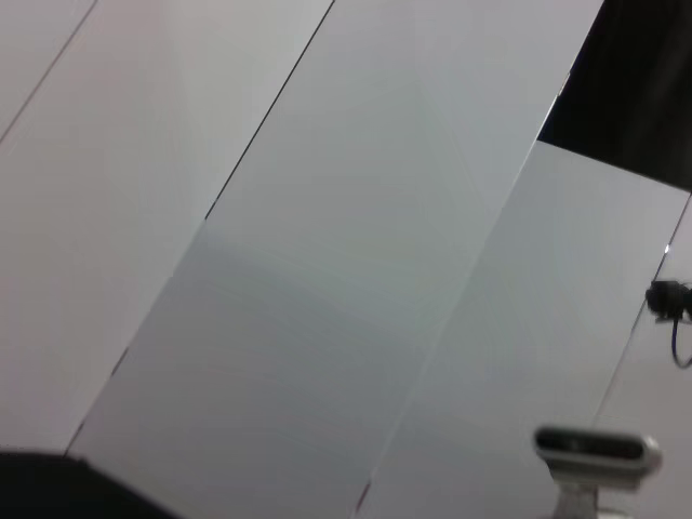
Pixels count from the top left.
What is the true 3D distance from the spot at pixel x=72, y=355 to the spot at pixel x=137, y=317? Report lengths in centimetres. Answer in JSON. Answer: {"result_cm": 12.4}
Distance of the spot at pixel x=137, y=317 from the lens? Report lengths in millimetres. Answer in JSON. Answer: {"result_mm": 961}
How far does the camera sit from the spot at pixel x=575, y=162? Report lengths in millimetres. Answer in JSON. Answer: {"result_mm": 1064}
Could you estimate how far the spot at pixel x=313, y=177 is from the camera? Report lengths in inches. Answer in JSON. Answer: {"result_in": 40.9}
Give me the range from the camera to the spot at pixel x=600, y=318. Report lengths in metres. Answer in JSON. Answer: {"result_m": 0.999}
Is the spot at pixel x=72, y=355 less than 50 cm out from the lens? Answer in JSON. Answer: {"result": false}
